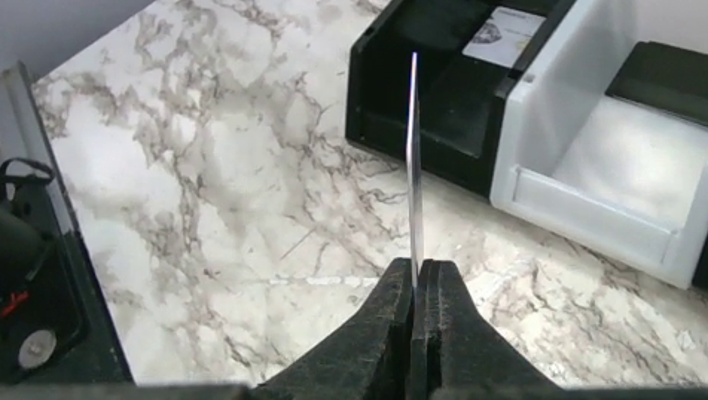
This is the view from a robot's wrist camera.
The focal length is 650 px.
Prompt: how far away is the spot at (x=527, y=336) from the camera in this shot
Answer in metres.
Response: The spot at (x=527, y=336) sits about 0.350 metres away.

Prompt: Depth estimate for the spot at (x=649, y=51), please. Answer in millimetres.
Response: Looks like 413 millimetres.

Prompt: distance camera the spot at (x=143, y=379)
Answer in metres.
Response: Maybe 0.446 metres.

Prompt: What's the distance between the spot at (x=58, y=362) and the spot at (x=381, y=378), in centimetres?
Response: 45.9 centimetres

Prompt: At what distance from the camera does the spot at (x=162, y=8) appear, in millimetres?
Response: 701 millimetres or so.

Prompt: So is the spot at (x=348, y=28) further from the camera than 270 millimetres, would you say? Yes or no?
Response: yes

